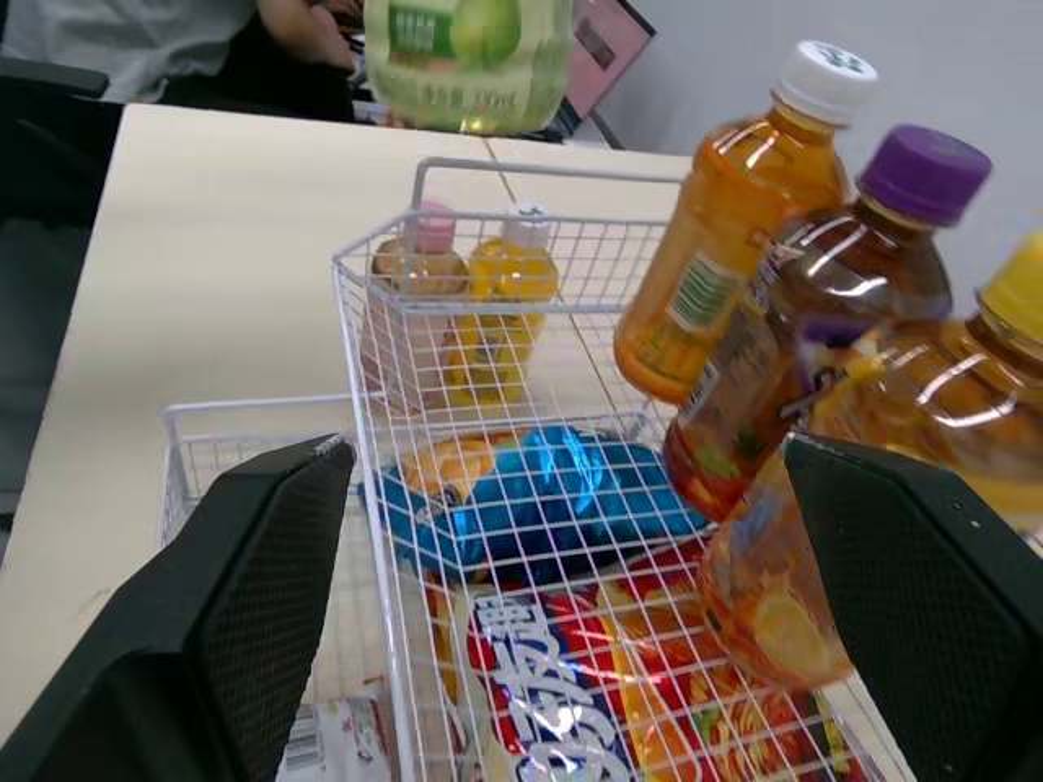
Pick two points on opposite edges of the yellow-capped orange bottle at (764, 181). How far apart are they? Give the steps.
True size ≈ 15.5 cm
Opposite edges: (619, 364), (861, 60)
Size in the image = √((861 - 619)² + (364 - 60)²) = 389 px
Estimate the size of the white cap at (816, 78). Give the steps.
True size ≈ 2.9 cm
Opposite edges: (787, 63), (864, 102)
Size in the image = √((864 - 787)² + (102 - 63)²) = 86 px
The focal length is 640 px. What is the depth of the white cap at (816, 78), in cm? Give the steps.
Depth = focal length · true size / size in the image = 640 · 2.9 / 86 = 21.6 cm
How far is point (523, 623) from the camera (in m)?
0.276
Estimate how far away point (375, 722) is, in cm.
28.1
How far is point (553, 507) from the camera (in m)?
0.312
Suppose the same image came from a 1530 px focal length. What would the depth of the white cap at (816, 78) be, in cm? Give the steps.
Depth = focal length · true size / size in the image = 1530 · 2.9 / 86 = 51.6 cm
